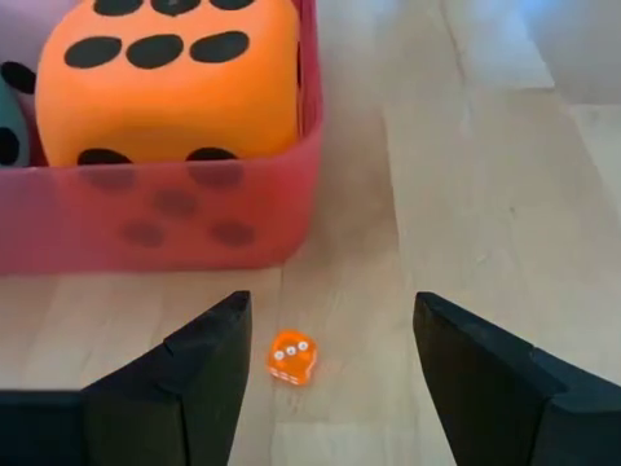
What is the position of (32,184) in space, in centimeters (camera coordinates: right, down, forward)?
(-8.5, -1.5, 12.3)

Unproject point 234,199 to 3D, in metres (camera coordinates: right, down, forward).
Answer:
(-0.024, -0.010, 0.133)

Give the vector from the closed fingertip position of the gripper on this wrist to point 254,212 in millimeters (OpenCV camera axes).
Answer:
(-24, -27, 29)

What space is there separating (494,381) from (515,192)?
5.77 inches

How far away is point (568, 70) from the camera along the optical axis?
248 mm

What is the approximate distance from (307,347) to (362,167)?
0.096m

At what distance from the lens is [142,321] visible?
16.2 cm

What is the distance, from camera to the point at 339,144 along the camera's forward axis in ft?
0.713

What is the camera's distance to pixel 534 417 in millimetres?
62

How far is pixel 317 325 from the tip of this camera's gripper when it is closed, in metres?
0.053

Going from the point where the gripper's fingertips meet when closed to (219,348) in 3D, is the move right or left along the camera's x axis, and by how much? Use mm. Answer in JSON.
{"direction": "left", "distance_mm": 21}

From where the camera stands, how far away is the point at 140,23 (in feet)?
0.453

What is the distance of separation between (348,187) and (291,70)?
0.245ft

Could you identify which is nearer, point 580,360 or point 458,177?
point 580,360

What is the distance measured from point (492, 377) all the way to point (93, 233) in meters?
0.134

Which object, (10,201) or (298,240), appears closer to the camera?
(10,201)

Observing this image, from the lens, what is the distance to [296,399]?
145mm

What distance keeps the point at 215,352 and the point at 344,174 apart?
147mm

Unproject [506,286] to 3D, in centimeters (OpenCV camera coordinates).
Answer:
(7.7, 2.1, 16.8)

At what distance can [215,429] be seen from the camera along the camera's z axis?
0.073 metres

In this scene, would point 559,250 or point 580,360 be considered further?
point 559,250

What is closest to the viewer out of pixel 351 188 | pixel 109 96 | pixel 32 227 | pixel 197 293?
pixel 109 96

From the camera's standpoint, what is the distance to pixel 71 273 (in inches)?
6.81

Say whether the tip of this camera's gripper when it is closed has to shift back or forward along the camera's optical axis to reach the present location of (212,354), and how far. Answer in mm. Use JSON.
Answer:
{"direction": "back", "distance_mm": 41}

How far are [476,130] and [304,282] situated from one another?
0.411 feet

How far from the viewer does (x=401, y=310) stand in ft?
0.537

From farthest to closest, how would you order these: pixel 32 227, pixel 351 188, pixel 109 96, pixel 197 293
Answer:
pixel 351 188
pixel 197 293
pixel 32 227
pixel 109 96
